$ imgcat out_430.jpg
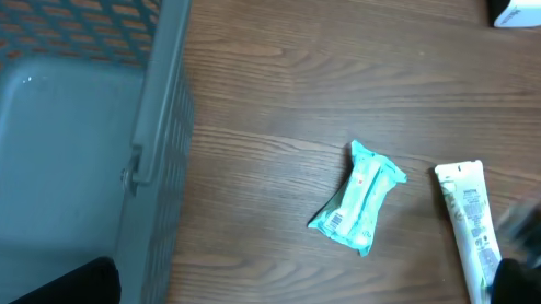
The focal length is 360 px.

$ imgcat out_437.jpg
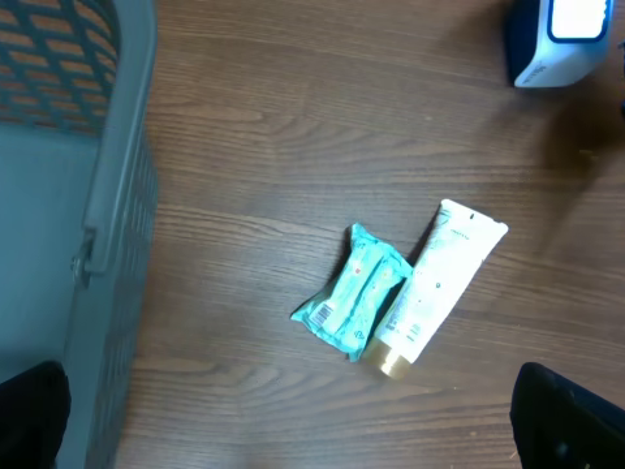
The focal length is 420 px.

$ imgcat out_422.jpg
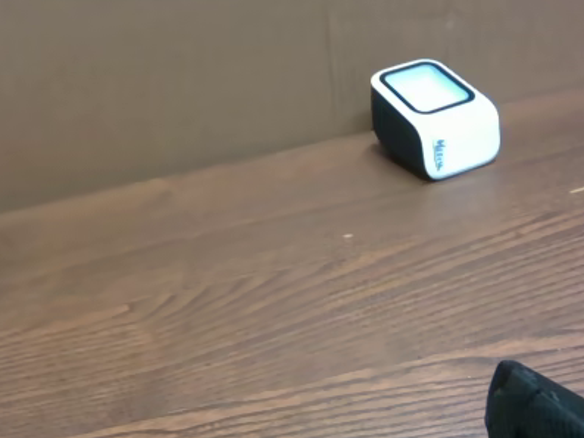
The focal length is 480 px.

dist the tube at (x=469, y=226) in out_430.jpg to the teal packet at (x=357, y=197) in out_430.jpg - 15.1 centimeters.
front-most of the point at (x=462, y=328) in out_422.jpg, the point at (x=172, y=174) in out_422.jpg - The point at (x=462, y=328) in out_422.jpg.
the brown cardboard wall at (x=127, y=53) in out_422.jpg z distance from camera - 53.2 centimeters.
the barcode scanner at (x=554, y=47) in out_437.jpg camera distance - 48.9 centimeters.
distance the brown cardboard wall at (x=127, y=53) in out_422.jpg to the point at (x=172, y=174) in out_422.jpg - 15.7 centimeters.
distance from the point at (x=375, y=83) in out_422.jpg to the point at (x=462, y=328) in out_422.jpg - 29.2 centimeters.
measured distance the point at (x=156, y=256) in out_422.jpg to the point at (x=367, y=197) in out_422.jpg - 21.6 centimeters.
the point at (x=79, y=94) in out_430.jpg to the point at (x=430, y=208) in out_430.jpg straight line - 48.5 centimeters.
